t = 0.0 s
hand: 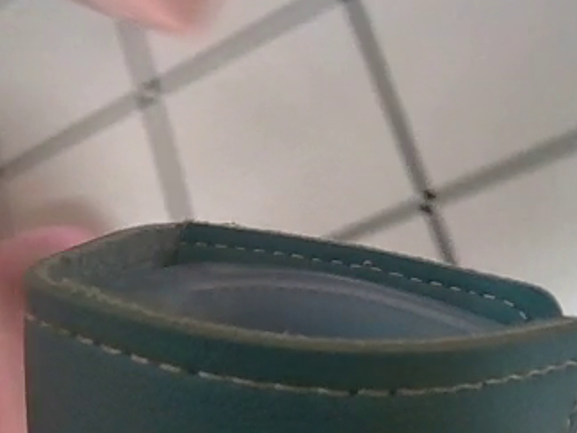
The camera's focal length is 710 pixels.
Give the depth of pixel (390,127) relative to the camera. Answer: About 27.8 centimeters
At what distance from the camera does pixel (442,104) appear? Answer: About 27.2 centimeters
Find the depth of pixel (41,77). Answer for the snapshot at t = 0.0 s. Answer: About 35.4 centimeters
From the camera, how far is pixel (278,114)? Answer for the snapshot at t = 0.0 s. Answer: About 29.8 centimeters
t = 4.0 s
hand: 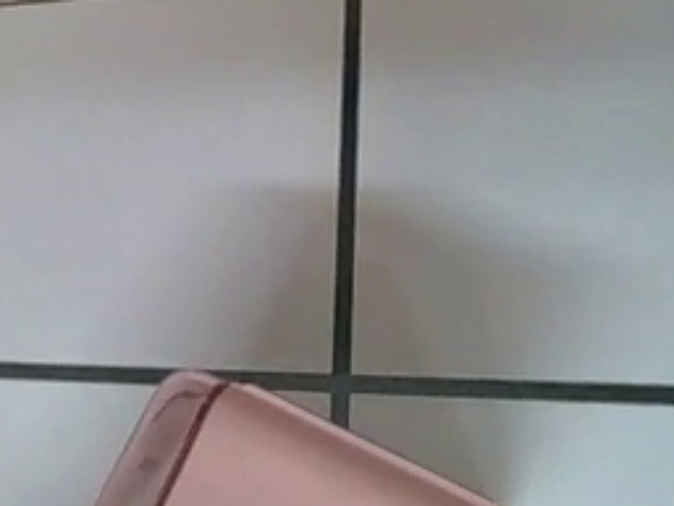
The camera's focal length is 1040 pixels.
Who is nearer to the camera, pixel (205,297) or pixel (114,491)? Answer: Pixel (114,491)
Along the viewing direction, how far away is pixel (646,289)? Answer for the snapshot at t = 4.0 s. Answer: About 22.3 centimeters
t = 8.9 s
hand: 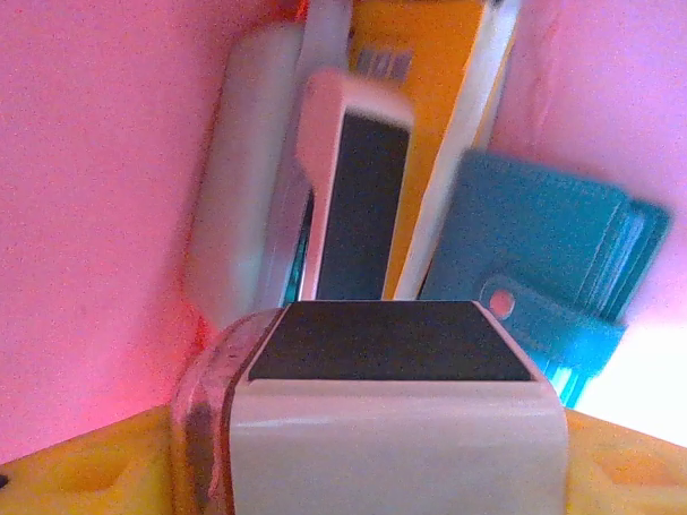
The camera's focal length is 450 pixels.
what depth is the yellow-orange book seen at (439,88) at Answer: About 19.5 centimeters
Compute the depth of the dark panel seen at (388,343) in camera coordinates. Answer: About 7.6 centimeters
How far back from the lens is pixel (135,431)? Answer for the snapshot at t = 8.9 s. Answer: About 7.4 centimeters
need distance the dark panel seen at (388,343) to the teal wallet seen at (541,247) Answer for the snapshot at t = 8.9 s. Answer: About 11.7 centimeters
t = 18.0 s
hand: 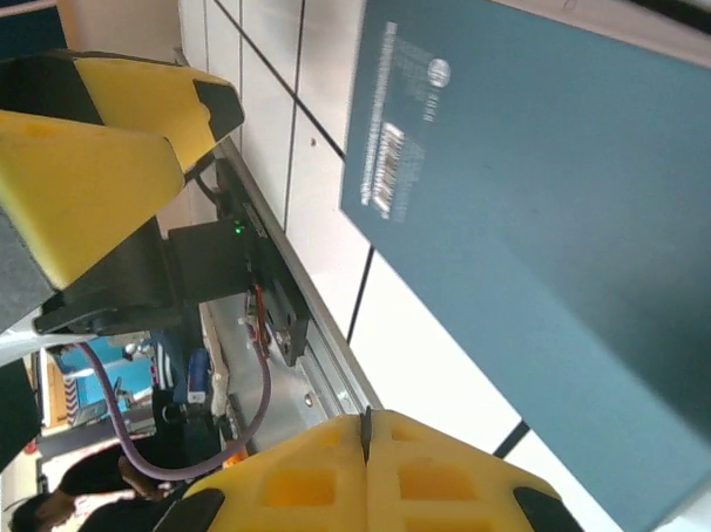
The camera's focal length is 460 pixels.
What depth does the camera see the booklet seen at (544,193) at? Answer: About 10.8 centimeters
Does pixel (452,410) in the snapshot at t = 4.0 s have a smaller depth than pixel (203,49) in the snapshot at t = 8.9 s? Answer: Yes
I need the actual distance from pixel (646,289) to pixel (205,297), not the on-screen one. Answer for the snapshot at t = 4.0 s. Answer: About 9.2 centimeters
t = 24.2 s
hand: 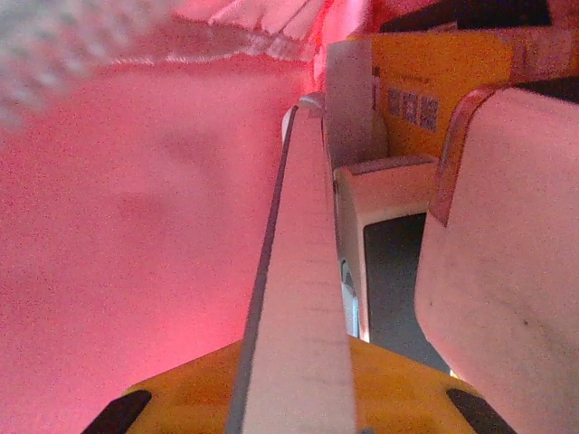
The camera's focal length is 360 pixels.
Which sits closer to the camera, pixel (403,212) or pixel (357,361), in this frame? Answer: Pixel (357,361)
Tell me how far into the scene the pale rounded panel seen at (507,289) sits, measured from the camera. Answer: About 8.0 centimeters
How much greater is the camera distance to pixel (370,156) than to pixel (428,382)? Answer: About 9.7 centimeters
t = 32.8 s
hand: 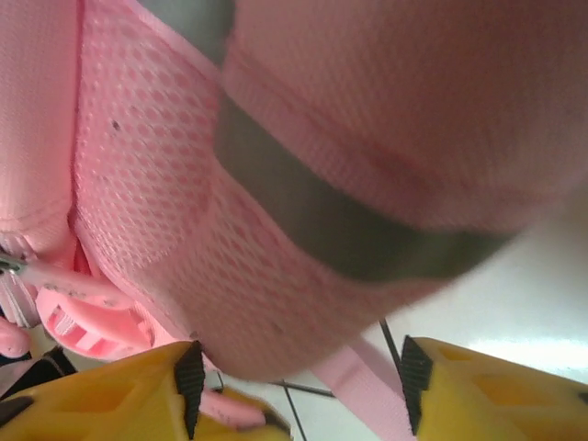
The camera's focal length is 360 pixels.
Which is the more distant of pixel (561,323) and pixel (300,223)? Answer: Pixel (561,323)
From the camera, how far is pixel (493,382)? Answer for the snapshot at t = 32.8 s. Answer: About 6.9 centimeters
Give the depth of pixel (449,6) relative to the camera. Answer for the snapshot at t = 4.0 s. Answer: About 24.7 centimeters
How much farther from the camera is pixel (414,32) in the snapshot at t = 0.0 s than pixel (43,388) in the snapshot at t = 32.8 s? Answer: 21.5 centimeters
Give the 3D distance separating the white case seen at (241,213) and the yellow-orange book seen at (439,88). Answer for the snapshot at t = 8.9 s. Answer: About 11.4 centimeters
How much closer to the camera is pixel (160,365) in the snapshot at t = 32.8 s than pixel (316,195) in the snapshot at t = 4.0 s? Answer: 16.3 centimeters
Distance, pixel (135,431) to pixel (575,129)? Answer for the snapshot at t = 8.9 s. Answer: About 17.8 centimeters
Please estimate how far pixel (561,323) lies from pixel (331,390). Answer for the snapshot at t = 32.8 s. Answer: About 12.5 centimeters
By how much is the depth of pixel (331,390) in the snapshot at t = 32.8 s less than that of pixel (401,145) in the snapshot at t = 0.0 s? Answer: 7.8 centimeters
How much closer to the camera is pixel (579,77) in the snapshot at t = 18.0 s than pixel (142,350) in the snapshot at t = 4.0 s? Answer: 13.9 centimeters
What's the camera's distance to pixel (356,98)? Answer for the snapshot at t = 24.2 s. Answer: About 15.5 centimeters
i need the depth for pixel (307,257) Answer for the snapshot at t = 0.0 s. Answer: About 9.8 centimeters
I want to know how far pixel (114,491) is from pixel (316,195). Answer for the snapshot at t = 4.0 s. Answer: About 9.0 centimeters
